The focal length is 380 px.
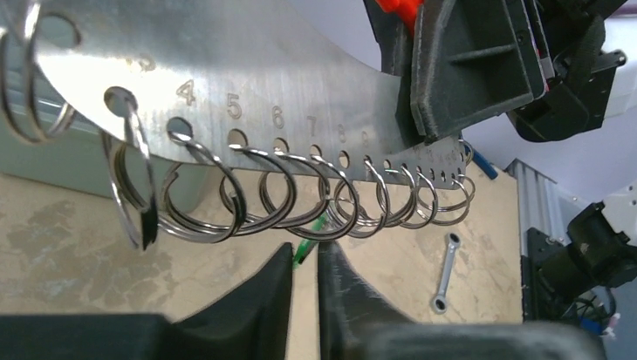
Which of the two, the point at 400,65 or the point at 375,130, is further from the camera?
the point at 400,65

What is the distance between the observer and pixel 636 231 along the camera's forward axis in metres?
0.416

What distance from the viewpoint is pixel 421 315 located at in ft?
1.415

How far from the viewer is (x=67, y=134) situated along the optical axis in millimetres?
308

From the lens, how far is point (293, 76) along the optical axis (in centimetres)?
7.9

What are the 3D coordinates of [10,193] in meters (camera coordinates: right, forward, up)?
(-0.285, 0.353, -0.013)

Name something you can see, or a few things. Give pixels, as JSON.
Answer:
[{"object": "green-headed key", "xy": [304, 249]}]

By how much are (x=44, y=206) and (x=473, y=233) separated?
1.764ft

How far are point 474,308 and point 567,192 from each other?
44.8 centimetres

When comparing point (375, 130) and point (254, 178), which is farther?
point (254, 178)

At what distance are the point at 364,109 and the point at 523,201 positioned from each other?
2.225ft

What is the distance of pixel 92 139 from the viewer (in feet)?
1.016

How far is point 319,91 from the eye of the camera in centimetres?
8.5

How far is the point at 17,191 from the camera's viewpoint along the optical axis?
35.7 centimetres

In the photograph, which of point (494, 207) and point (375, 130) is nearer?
point (375, 130)

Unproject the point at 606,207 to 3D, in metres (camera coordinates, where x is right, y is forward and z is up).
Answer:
(0.354, 0.448, -0.033)

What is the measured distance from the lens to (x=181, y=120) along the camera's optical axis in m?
0.059

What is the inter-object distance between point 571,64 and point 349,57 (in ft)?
0.716
